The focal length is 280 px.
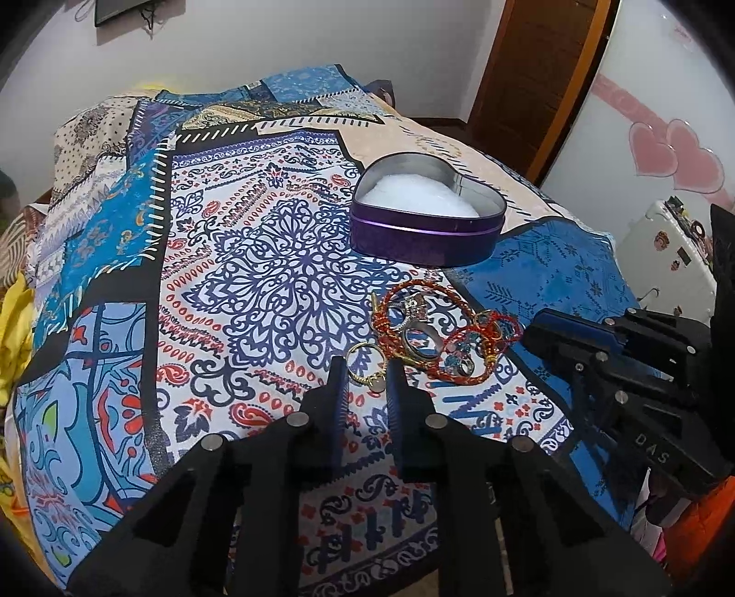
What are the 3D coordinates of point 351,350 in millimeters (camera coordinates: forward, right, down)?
(128, -8, 25)

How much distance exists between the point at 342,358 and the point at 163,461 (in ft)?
0.274

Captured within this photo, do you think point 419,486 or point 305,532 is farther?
point 419,486

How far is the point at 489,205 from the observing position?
17.5cm

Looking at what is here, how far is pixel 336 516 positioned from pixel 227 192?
21.5cm

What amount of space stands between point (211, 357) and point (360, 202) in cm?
10.8

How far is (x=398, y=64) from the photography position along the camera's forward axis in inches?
49.32

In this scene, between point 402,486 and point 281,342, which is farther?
point 281,342

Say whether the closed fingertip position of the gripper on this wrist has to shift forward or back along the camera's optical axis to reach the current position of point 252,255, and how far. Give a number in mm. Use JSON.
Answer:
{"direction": "forward", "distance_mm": 26}

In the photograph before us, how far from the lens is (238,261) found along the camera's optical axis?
15.2 cm

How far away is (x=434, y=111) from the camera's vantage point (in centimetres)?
170.5

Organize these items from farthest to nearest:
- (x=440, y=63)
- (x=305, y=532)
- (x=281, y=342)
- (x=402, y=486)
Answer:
(x=440, y=63) > (x=281, y=342) > (x=402, y=486) > (x=305, y=532)

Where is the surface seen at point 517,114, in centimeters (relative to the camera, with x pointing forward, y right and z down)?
(138.8, 98.8, -120.0)

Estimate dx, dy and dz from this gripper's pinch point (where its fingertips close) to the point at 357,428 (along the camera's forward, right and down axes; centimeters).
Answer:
(-2.9, -0.4, 1.7)

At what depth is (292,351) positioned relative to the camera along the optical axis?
0.115 metres

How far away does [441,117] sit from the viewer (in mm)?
1782

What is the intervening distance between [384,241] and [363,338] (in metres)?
0.059

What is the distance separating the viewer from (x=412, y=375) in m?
0.125

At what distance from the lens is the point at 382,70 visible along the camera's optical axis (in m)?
1.251

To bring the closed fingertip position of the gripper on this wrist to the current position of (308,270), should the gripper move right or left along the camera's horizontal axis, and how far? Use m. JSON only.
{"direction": "left", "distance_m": 0.033}

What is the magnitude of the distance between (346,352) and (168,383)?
79mm

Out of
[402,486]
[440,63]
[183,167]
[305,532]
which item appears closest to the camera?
[305,532]

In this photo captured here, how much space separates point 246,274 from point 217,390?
2.93 inches

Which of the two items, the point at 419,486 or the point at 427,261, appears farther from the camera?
the point at 427,261

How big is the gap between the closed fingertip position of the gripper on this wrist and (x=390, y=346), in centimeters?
1.6

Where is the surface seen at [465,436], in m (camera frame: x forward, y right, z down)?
(0.068, 0.027, 0.039)

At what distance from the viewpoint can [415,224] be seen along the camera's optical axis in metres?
0.148
